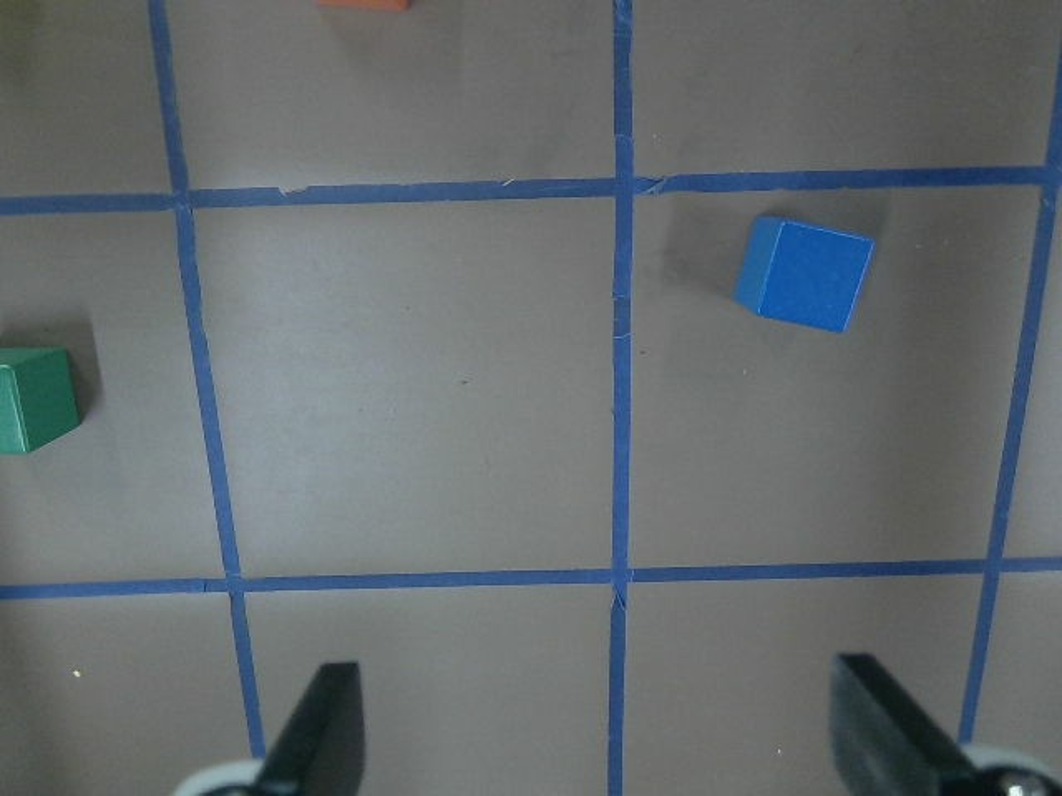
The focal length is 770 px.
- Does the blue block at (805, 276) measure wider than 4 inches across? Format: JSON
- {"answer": false}
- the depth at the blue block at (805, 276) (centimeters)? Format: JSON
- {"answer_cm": 39.0}
